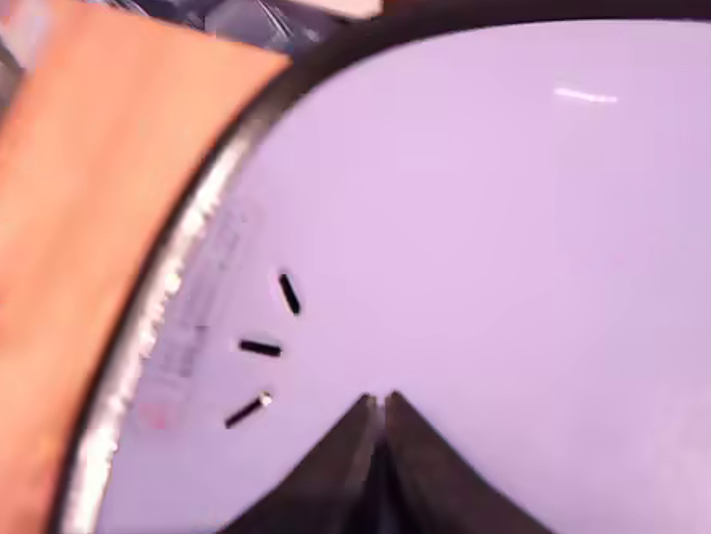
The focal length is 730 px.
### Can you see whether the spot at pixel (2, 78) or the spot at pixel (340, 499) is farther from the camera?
the spot at pixel (2, 78)

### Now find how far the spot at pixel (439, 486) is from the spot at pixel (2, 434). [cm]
about 32.7 cm

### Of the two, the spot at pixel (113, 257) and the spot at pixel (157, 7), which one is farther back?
the spot at pixel (157, 7)

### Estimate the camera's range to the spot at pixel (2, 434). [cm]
about 36.1 cm

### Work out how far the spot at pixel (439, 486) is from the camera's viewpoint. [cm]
about 9.6 cm

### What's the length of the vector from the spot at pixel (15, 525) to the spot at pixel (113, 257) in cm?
about 13.7 cm

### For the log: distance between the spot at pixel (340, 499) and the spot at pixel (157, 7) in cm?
about 49.7 cm

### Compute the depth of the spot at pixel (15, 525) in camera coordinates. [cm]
about 34.6 cm

